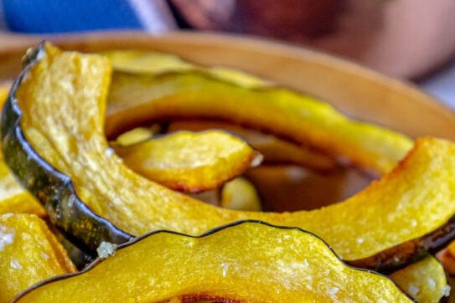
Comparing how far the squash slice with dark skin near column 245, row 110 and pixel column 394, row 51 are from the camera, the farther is pixel column 394, row 51.
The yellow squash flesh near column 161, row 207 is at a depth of 32.1 cm.
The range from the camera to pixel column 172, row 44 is 40.2 cm.
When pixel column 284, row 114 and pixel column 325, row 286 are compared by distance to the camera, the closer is pixel column 325, row 286.
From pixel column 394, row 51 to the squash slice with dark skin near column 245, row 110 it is 11.4 cm.
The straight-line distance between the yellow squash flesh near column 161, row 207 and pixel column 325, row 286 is 4.5 cm.
